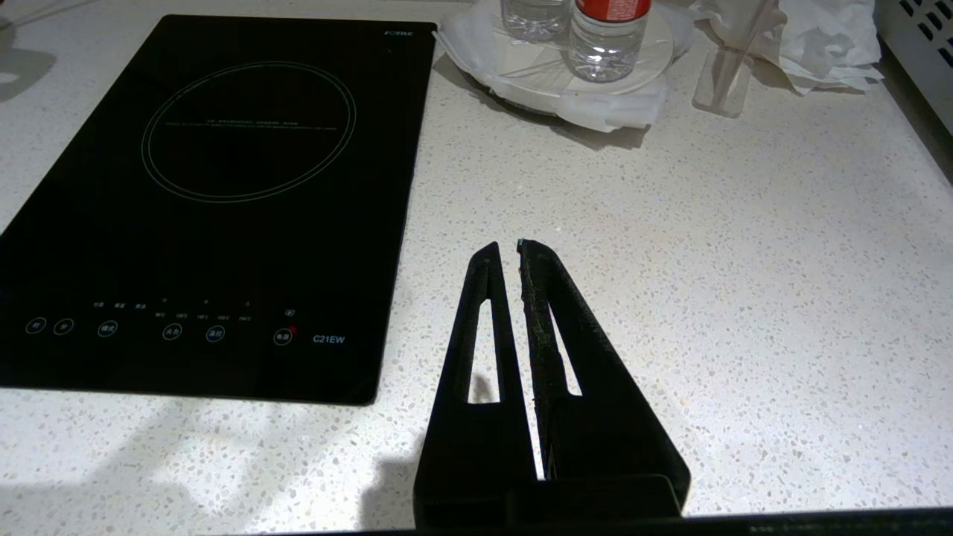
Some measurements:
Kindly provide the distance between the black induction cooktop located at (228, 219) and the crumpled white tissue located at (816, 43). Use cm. 55.7 centimeters.
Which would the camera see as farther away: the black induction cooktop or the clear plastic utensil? The clear plastic utensil.
